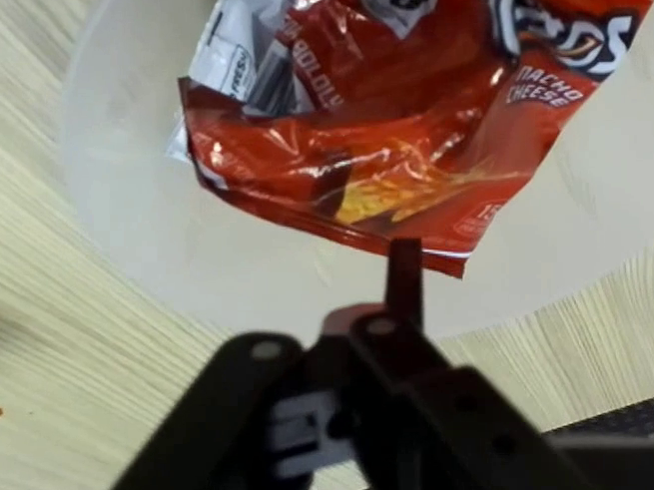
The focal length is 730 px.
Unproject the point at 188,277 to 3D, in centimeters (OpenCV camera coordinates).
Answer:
(-4.6, 1.1, 25.5)

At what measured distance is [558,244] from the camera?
0.273 meters

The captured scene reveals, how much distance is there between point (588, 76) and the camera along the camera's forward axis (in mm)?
174

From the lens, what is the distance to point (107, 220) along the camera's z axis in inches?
8.82

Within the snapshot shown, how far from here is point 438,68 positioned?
0.183 m

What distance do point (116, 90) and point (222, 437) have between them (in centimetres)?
13.8

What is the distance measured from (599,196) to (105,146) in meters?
0.170

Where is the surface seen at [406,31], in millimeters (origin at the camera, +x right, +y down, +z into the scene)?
(21, -56, 188)

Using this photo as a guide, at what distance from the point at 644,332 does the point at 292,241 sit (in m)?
0.329

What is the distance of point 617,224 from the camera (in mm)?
257

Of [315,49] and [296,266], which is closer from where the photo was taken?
[315,49]

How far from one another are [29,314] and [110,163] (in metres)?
0.217

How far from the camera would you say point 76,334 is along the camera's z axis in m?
0.427

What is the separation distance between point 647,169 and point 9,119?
0.244m

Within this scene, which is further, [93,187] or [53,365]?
[53,365]

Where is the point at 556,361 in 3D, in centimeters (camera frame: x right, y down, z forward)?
(16.8, 8.6, 52.3)

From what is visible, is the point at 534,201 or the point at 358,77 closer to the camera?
the point at 358,77

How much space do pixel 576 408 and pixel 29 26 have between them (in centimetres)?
49.8

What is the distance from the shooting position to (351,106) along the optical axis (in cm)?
19.1

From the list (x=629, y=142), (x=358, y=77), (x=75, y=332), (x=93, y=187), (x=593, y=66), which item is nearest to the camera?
(x=593, y=66)

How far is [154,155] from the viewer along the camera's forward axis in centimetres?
24.3

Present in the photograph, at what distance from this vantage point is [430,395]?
0.311 ft

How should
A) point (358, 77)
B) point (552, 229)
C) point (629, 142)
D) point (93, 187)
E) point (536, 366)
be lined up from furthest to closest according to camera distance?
point (536, 366) > point (552, 229) > point (629, 142) > point (93, 187) > point (358, 77)
